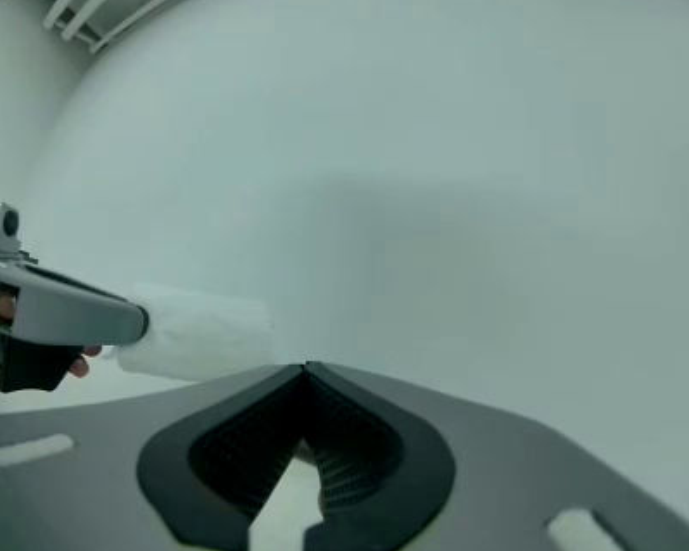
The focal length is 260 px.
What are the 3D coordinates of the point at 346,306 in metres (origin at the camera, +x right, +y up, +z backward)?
(0.002, -0.033, -0.281)

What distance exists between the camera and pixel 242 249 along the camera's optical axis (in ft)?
1.060

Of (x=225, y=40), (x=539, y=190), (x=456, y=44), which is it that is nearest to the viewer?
(x=539, y=190)

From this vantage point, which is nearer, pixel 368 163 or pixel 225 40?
pixel 368 163

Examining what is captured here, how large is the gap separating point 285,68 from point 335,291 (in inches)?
16.55

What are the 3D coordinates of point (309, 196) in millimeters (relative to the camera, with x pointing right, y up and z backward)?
(-42, 100, -315)

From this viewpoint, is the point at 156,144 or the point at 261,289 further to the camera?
the point at 156,144

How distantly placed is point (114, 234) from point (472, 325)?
2.067 feet

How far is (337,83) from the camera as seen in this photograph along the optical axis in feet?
1.131

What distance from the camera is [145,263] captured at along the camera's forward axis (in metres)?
0.366

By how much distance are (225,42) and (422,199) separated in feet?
2.214

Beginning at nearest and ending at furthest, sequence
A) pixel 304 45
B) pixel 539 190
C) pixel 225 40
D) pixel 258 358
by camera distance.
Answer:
pixel 258 358, pixel 539 190, pixel 304 45, pixel 225 40

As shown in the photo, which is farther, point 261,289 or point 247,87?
point 247,87

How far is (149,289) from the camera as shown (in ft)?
0.496

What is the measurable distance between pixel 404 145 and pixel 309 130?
14.0 centimetres

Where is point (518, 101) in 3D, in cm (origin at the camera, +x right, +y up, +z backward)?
(24.1, 21.9, -27.3)

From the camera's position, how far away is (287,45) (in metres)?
0.400

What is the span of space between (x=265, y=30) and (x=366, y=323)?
681mm

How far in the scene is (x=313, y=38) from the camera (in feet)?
1.266

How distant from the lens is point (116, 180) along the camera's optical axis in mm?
456

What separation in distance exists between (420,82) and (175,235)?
17.52 inches

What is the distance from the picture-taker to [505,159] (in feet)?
0.876

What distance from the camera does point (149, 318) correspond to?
5.59 inches
